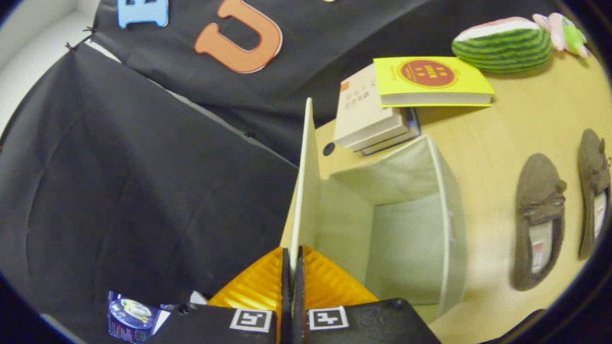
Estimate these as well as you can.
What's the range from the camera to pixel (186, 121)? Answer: around 852 mm
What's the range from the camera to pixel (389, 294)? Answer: around 325 mm
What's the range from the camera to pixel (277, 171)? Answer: around 1093 mm
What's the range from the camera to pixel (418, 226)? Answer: around 370 mm
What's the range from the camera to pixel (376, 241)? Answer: around 418 mm
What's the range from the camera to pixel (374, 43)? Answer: around 581 mm
